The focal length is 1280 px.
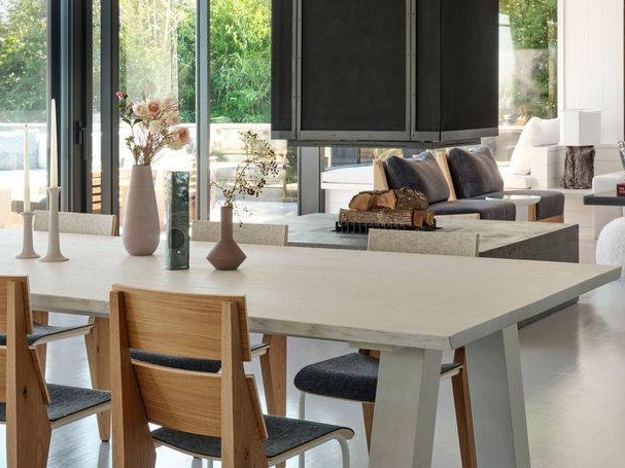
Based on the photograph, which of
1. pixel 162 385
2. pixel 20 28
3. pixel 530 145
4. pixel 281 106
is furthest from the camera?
pixel 530 145

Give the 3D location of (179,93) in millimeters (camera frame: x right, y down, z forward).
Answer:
(-1020, -1086, 9773)

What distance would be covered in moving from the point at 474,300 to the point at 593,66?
9.70 meters

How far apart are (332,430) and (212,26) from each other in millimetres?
7326

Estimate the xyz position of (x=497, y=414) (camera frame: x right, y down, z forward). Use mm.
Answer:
(514, 503, 3630)

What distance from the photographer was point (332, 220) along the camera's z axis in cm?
814

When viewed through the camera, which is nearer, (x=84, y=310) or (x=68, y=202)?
(x=84, y=310)

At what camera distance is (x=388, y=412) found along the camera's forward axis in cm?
297

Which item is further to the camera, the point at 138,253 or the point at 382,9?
the point at 382,9

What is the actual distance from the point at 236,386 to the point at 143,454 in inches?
15.7

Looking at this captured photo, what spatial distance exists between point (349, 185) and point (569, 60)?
2965 mm

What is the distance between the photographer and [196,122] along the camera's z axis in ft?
33.2

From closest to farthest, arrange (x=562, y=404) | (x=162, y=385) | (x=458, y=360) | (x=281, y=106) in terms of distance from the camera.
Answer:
1. (x=162, y=385)
2. (x=458, y=360)
3. (x=562, y=404)
4. (x=281, y=106)

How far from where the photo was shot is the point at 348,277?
12.3ft

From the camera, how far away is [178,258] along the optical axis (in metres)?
3.91

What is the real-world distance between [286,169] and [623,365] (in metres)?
5.33

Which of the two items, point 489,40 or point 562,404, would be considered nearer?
point 562,404

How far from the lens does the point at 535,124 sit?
12235 millimetres

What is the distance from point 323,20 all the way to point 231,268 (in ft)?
8.85

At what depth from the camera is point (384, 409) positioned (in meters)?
2.97

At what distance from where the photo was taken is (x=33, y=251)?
4171 mm

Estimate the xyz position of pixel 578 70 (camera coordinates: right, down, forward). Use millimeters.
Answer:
(2557, -1585, 12646)

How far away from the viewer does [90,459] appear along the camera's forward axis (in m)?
4.44
